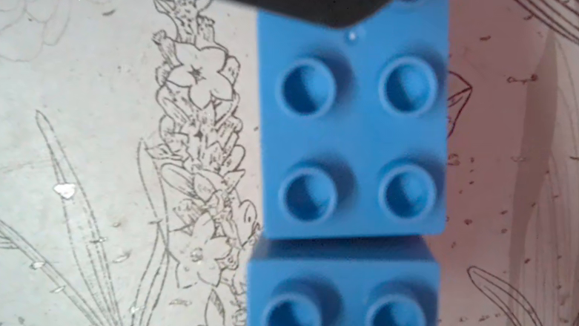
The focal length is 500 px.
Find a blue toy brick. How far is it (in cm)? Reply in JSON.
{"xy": [343, 301], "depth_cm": 8.0}
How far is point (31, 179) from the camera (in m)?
0.158
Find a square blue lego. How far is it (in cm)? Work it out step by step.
Location: (353, 85)
Endpoints: (258, 29), (448, 29)
Size in the image = 448 - 258 = 190 px
Actual size ≈ 3.0 cm
Depth = focal length · actual size / size in the image = 500 · 3.0 / 190 = 7.9 cm
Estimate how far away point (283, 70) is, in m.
0.077
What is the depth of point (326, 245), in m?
0.085
